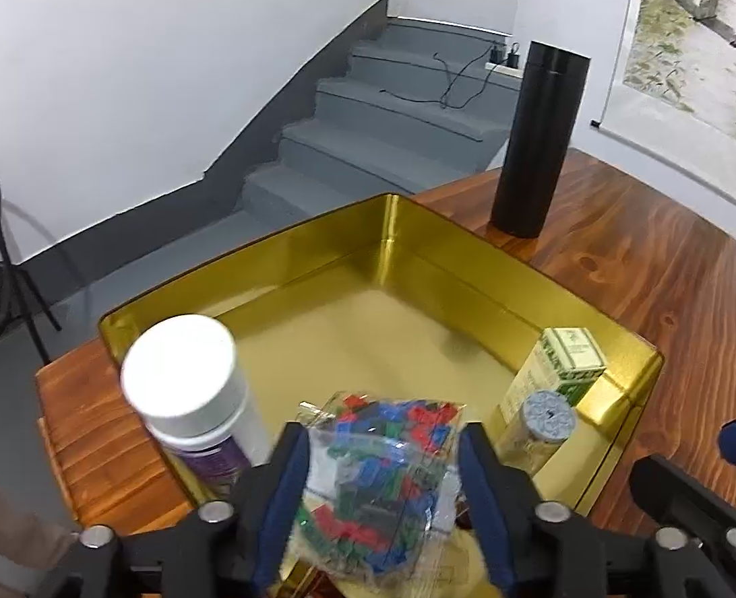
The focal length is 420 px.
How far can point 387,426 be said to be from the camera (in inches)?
7.73

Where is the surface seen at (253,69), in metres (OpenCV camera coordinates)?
(-0.494, -0.990, 1.544)

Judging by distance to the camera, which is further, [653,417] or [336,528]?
[653,417]

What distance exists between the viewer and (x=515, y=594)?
0.059 metres

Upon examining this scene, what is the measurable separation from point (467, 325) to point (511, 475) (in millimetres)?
233

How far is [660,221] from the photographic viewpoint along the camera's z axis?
1.789 feet

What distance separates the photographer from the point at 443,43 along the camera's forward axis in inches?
66.36

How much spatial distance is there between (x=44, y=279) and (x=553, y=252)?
1.686 metres

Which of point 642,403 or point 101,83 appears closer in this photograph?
point 642,403

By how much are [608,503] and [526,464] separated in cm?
7.5

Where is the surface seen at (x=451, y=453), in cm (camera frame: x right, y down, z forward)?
(4.1, 7.5, 19.0)

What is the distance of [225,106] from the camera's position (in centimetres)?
154.5

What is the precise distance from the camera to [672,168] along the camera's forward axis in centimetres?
122.8

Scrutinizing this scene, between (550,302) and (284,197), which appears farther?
(284,197)

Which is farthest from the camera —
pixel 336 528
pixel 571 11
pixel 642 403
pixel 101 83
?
pixel 571 11

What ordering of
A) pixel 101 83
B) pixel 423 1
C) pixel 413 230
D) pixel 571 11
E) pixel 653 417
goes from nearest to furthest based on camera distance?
pixel 653 417, pixel 413 230, pixel 101 83, pixel 571 11, pixel 423 1

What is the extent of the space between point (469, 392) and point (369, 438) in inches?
4.12

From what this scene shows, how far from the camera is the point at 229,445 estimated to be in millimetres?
153

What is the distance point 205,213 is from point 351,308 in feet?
5.403

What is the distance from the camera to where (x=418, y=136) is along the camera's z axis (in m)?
1.592

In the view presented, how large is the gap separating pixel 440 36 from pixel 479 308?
74.02 inches

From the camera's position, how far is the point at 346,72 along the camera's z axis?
191.2 centimetres

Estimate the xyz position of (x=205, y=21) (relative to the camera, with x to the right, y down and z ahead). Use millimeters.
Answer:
(-632, -1077, 1252)
